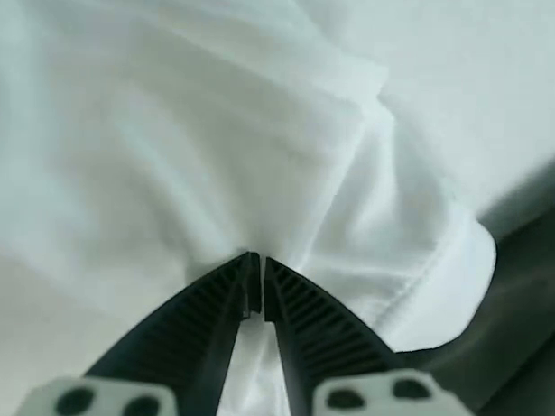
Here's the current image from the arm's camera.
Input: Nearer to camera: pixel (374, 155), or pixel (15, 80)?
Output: Pixel (15, 80)
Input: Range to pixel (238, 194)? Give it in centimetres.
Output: Roughly 13.8 centimetres
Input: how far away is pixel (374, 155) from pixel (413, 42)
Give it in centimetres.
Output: Roughly 3.6 centimetres
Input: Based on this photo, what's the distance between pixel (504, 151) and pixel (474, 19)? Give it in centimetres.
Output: Roughly 4.4 centimetres
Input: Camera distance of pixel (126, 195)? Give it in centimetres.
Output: Roughly 12.7 centimetres
